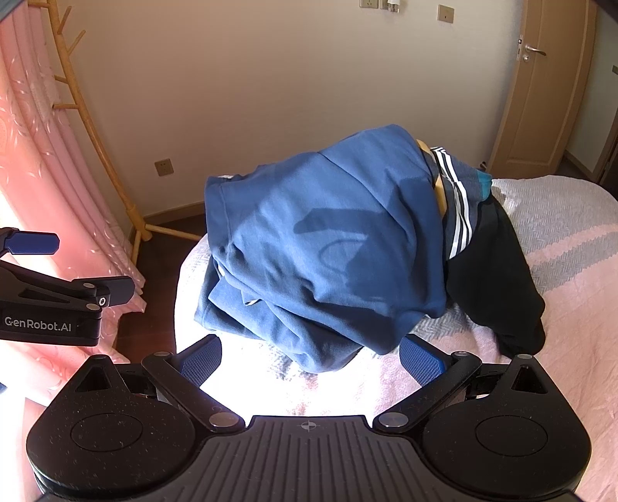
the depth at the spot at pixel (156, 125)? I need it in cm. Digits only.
117.3
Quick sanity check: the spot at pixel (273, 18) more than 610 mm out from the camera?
Yes.
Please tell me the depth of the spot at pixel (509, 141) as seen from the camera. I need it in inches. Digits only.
55.7
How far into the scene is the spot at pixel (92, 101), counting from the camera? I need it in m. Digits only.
0.951
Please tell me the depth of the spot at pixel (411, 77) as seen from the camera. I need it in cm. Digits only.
120.0
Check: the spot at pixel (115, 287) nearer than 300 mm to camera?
Yes.
